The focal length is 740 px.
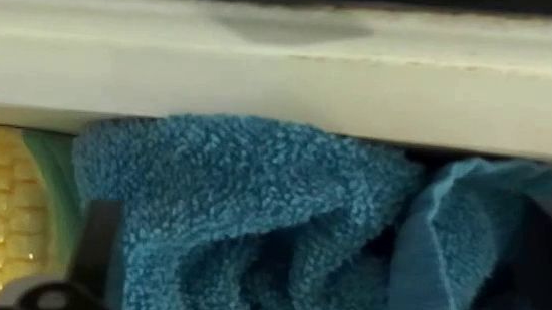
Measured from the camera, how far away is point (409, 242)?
0.629 ft

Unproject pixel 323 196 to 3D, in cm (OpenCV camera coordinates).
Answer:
(1.1, 1.0, 18.5)

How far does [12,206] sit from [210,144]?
0.079m

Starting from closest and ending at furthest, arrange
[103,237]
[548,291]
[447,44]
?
[103,237] → [548,291] → [447,44]

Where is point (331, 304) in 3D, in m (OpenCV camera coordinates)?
(0.014, 0.039, 0.199)

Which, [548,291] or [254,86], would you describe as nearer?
[548,291]

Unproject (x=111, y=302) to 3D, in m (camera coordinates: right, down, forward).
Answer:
(-0.029, 0.026, 0.128)

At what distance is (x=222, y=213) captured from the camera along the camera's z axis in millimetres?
185

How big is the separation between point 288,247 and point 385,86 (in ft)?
0.164

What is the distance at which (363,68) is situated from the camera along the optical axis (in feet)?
0.633

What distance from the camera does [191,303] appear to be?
0.203 meters

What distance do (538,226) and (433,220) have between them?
0.153 feet

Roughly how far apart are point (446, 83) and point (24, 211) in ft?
0.431

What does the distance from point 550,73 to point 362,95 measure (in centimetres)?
4.6

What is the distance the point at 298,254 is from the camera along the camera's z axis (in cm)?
19.7

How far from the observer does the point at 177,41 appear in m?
0.190

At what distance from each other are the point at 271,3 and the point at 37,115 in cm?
8.3

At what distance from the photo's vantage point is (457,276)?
0.201 meters

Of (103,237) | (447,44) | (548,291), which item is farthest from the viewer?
(447,44)

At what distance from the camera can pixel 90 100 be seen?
0.636 feet

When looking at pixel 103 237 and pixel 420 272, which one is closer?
pixel 103 237

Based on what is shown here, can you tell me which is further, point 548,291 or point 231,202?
point 231,202

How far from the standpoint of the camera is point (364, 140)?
196 millimetres
